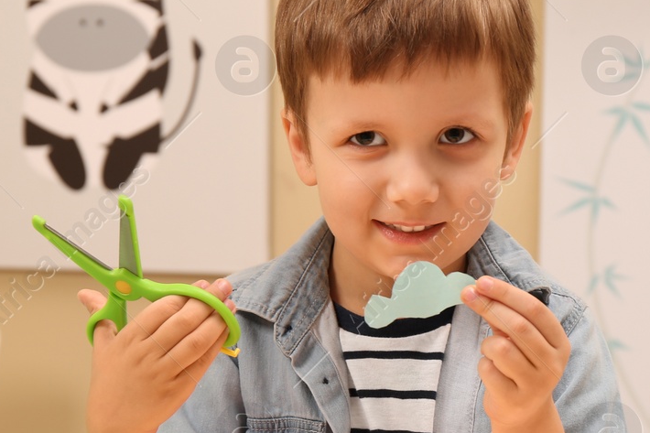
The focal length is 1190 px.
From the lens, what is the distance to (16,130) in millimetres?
2167

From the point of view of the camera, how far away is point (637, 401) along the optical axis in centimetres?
185

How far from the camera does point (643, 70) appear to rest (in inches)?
72.6

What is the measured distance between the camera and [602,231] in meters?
1.87

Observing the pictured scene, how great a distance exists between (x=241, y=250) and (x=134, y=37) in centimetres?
41

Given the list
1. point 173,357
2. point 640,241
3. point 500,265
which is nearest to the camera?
point 173,357

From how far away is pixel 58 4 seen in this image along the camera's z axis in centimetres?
214

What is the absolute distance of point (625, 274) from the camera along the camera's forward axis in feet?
6.10

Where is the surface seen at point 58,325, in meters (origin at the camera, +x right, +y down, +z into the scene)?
(-0.48, 0.20, 2.18)

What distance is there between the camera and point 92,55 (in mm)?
2124

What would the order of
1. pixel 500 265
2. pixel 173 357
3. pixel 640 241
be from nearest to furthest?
1. pixel 173 357
2. pixel 500 265
3. pixel 640 241

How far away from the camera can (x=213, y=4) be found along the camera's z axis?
6.74ft

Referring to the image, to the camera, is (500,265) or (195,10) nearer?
(500,265)

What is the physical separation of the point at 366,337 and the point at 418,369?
0.05 meters

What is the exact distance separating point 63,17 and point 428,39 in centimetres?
142

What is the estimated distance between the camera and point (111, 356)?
783 millimetres

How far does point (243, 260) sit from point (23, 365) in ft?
1.59

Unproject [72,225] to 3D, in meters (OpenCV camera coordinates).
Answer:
(-0.44, 0.02, 2.14)

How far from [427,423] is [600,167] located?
1.02 m

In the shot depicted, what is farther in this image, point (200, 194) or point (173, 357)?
point (200, 194)

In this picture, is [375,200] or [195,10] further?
[195,10]

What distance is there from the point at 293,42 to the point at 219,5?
115 centimetres

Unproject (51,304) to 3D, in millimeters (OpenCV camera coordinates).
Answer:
(-488, 159, 2185)
